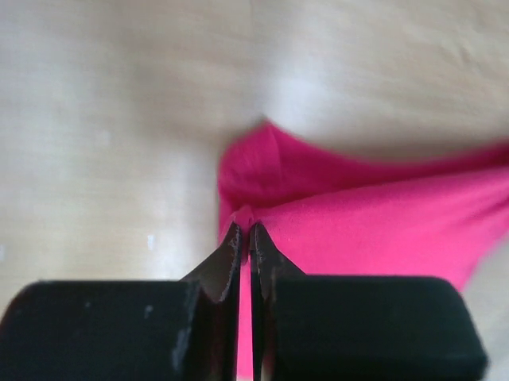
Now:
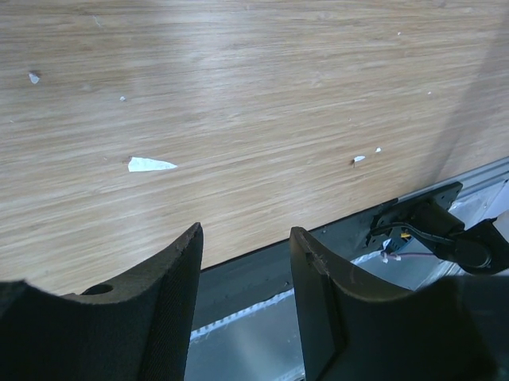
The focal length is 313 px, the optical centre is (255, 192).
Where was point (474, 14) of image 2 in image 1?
out of view
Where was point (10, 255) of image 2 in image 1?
out of view
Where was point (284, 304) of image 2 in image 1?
out of view
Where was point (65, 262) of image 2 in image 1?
out of view
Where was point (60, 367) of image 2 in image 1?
on the gripper
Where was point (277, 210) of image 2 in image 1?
out of view
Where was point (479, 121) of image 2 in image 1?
out of view
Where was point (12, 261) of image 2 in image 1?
out of view
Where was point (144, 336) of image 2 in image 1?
on the gripper
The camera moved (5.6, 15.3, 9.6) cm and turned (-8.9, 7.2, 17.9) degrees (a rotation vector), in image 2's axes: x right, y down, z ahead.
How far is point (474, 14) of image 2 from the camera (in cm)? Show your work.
Same point in image 1: out of view, so can't triangulate
Estimated depth ≈ 30.0 cm
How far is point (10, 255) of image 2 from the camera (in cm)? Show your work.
Same point in image 1: out of view, so can't triangulate
Estimated depth ≈ 21.8 cm
